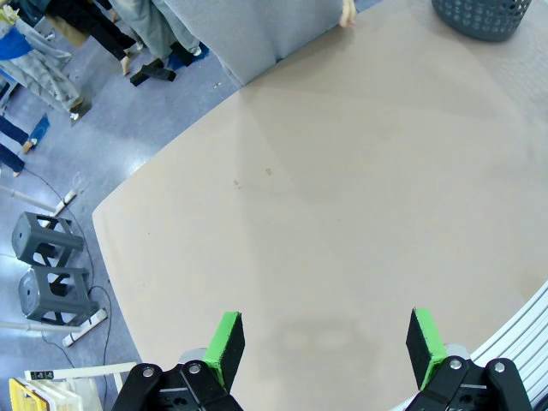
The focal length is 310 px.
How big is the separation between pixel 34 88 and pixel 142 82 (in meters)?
0.936

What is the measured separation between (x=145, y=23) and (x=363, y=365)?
6.896 feet

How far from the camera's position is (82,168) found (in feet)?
6.469

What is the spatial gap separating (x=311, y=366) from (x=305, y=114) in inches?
15.33

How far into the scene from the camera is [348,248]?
0.416 meters

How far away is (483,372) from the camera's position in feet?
0.239

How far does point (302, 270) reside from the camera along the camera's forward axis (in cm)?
42.8

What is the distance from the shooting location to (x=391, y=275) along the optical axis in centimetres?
38.8

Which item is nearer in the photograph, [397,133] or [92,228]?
[397,133]

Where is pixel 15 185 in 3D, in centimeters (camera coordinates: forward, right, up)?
(232.7, -256.7, 24.2)

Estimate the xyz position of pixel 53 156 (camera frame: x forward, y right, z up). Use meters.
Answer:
(2.177, -1.890, 0.460)

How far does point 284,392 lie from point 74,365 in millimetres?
1907

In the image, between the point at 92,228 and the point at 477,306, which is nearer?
the point at 477,306

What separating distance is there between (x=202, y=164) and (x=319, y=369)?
38.3 cm

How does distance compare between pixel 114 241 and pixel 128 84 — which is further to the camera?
pixel 128 84

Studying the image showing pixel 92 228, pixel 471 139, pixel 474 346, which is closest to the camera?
pixel 474 346

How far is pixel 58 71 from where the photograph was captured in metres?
1.863

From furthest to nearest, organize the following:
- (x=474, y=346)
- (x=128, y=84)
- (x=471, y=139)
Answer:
(x=128, y=84)
(x=471, y=139)
(x=474, y=346)

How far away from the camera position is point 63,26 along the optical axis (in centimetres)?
157.8

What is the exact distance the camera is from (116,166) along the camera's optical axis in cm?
183.9

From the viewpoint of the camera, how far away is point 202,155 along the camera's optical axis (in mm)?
540

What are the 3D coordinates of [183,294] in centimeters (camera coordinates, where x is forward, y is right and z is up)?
(47.6, -14.4, -13.7)

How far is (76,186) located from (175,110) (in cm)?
94.4
